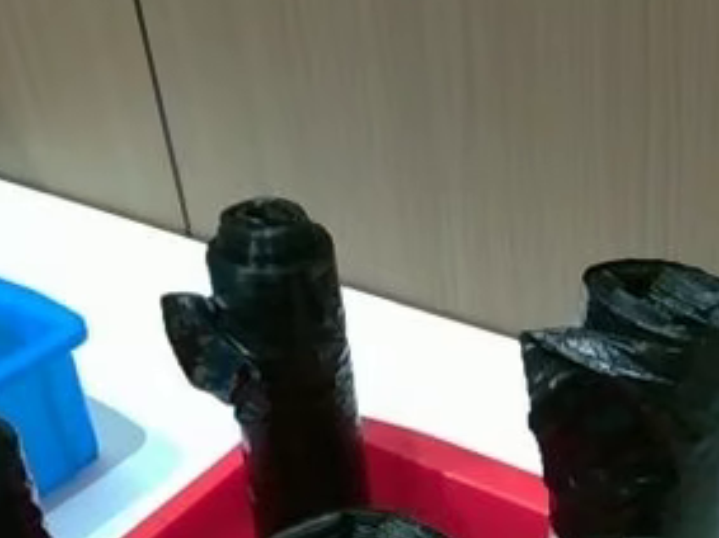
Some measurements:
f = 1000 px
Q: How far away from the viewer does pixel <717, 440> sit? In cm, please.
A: 22 cm from the camera.
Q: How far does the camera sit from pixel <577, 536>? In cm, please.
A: Depth: 25 cm.
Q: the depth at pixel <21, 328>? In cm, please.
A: 47 cm from the camera.
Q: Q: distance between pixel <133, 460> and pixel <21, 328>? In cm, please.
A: About 8 cm, straight-line.
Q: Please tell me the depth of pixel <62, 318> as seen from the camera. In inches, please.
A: Approximately 18 in.
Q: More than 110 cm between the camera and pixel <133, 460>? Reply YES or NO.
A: NO
